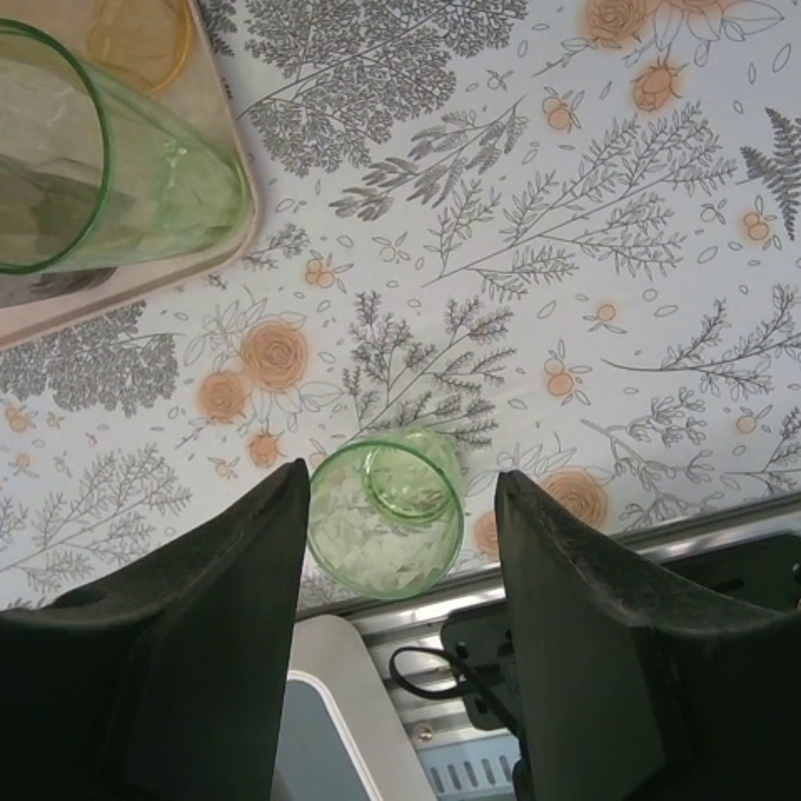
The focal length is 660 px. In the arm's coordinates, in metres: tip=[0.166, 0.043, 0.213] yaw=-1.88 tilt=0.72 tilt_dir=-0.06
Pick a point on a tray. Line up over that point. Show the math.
Tray: pixel (196, 95)
Spot straight below the gripper: (488, 370)
Error right in the image ≈ -0.156 m
Error up in the image ≈ 0.143 m
Image right, in the arm's axes = (cos(yaw), sin(yaw)) = (cos(-1.88), sin(-1.88)) = (-0.304, -0.953)
Image up, in the arm's axes = (-sin(yaw), cos(yaw)) = (0.953, -0.304)
Move = error right · image right + error up · image up = -0.156 · (-0.304, -0.953) + 0.143 · (0.953, -0.304) = (0.184, 0.105) m
New position = tip + move = (0.166, 0.043) + (0.184, 0.105) = (0.350, 0.148) m
Length of the move = √(0.184² + 0.105²) = 0.212 m
Already lined up (within 0.02 m)? 0.212 ≥ 0.02, so no
